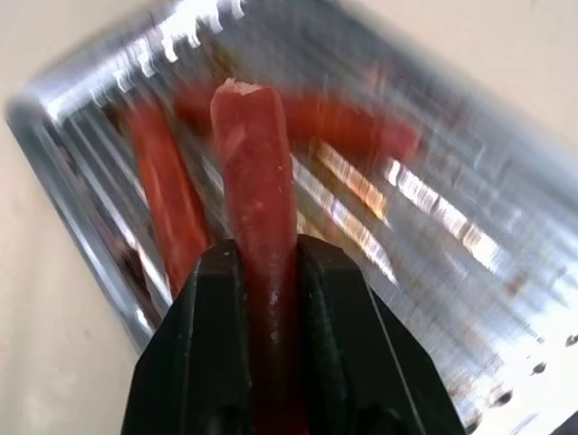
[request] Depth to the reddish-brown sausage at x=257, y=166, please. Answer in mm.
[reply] 90 mm
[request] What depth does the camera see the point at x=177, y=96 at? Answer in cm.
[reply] 18.8 cm
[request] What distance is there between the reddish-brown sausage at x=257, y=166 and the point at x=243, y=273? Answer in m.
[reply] 0.021 m
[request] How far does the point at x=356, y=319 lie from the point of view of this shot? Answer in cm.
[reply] 6.7 cm
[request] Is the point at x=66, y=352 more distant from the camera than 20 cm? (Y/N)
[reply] N
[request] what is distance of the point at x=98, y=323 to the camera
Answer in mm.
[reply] 157 mm
